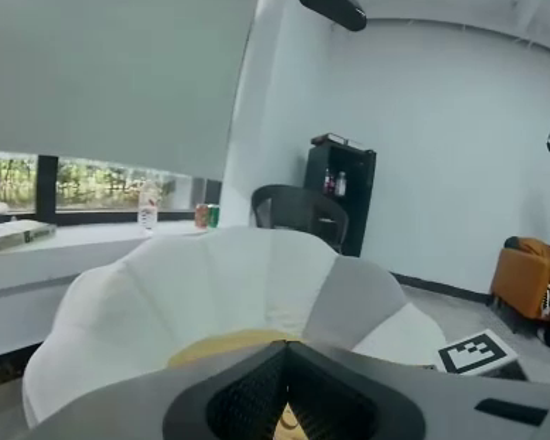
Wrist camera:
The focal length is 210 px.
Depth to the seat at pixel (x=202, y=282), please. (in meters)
I'd say 0.604 meters.
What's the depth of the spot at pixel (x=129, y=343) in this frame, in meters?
0.362 meters or so.
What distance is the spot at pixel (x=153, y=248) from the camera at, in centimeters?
It's roughly 57.2 centimeters from the lens.
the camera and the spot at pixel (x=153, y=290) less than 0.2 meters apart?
No
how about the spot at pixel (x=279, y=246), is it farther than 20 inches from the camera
Yes
